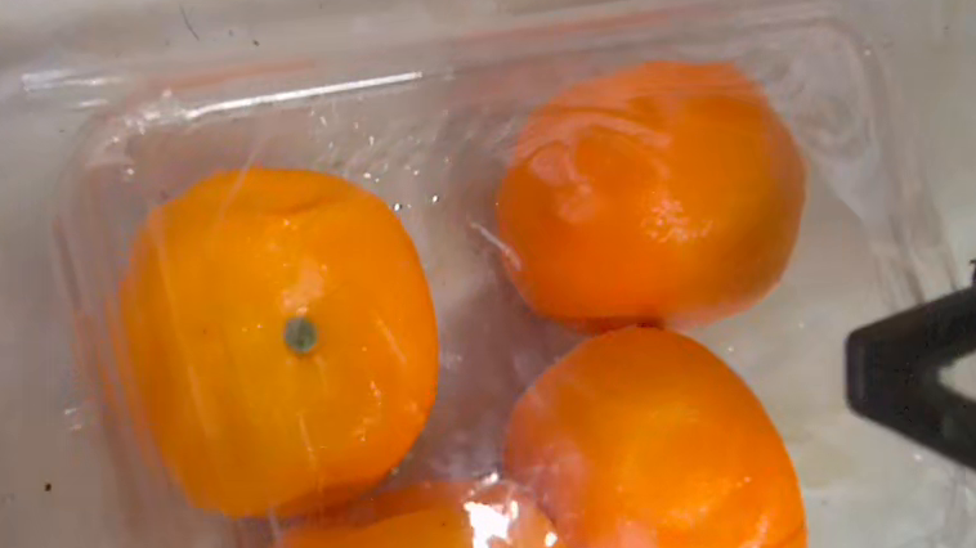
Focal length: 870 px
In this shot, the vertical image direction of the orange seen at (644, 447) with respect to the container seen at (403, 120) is down.
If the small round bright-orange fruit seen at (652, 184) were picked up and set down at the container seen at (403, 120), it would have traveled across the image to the left.
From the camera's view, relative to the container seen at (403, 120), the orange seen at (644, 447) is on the right.
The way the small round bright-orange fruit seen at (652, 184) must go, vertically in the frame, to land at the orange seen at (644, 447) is down.
